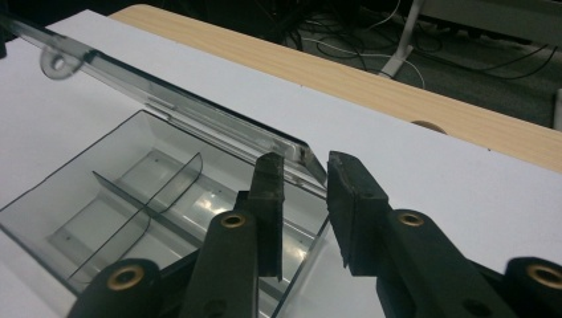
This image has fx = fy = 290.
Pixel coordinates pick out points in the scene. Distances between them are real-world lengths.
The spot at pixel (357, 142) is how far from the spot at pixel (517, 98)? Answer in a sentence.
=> The distance of the spot at pixel (517, 98) from the spot at pixel (357, 142) is about 144.0 centimetres.
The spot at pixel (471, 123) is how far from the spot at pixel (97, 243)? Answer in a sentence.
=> The distance of the spot at pixel (97, 243) from the spot at pixel (471, 123) is about 38.4 centimetres.
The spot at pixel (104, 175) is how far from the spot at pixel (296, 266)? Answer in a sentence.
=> The distance of the spot at pixel (296, 266) from the spot at pixel (104, 175) is about 17.1 centimetres.
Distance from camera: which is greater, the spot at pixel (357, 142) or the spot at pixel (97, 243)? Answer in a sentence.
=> Seen from the camera, of the spot at pixel (357, 142) and the spot at pixel (97, 243) the further one is the spot at pixel (357, 142).
